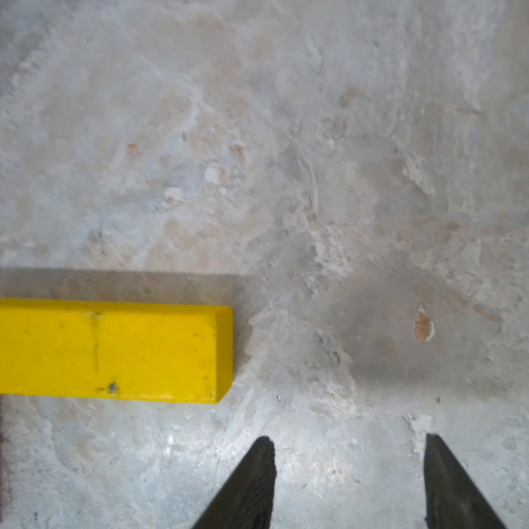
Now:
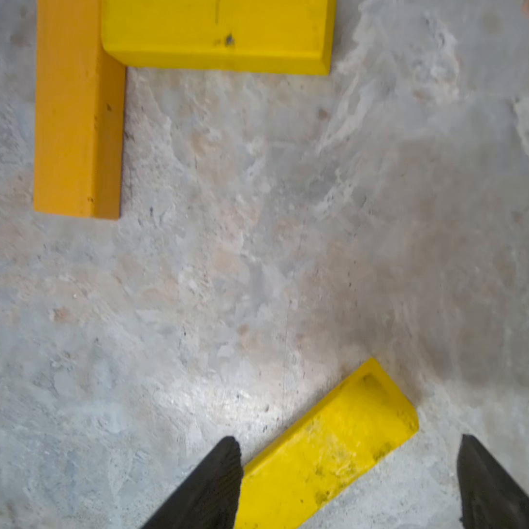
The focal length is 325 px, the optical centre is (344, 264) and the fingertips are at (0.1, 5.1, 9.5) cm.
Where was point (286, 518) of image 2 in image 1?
out of view
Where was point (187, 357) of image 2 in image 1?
out of view
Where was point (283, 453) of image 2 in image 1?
out of view
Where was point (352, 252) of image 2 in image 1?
out of view
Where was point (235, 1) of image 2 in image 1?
[116, 348]
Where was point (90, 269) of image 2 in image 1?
out of view
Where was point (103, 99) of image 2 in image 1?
out of view
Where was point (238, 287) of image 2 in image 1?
out of view
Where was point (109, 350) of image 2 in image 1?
out of view
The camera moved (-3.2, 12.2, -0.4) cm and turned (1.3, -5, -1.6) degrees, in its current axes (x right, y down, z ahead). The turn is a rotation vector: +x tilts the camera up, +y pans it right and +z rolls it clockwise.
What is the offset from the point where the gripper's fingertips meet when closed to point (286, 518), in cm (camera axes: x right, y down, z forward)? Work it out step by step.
In image 1: out of view, so can't triangulate
Depth ≈ 13.7 cm
Right of the camera ≈ -2.4 cm
Down from the camera ≈ 9.9 cm
From the fingertips = (right, down, depth) - fingertips = (-2.4, 9.9, 13.7) - (0.1, 5.1, 9.5) = (-2.5, 4.8, 4.2) cm
If I closed now, would that point be between the fingertips? no
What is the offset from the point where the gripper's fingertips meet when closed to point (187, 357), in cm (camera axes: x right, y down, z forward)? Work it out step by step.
In image 1: out of view, so can't triangulate
Depth ≈ 15.3 cm
Right of the camera ≈ -7.4 cm
Down from the camera ≈ 4.1 cm
From the fingertips = (right, down, depth) - fingertips = (-7.4, 4.1, 15.3) - (0.1, 5.1, 9.5) = (-7.5, -1.0, 5.8) cm
If I closed now, would that point be between the fingertips? no
